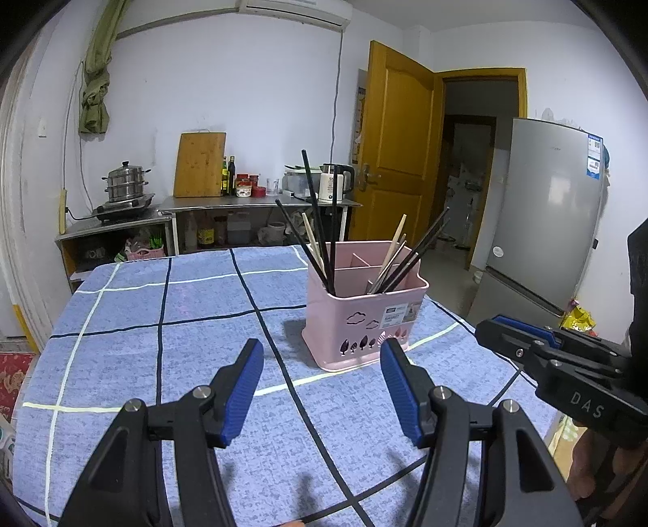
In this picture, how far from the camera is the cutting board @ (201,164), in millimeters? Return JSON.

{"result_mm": 1348}

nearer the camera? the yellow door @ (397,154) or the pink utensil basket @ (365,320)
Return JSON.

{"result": "pink utensil basket"}

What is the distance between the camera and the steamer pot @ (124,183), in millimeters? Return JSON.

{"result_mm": 959}

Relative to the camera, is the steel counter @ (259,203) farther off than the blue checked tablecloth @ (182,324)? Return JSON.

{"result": true}

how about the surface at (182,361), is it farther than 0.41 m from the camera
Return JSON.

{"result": false}

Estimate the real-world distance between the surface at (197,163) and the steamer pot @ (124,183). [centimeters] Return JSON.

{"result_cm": 51}

